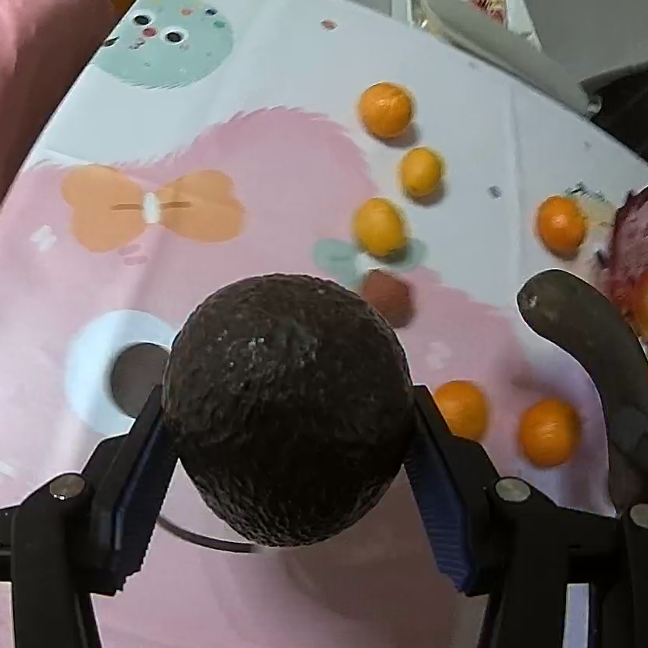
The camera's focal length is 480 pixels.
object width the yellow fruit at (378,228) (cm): 3
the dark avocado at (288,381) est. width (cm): 5
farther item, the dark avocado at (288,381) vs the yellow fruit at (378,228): yellow fruit
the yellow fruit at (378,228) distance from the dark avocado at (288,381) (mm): 208
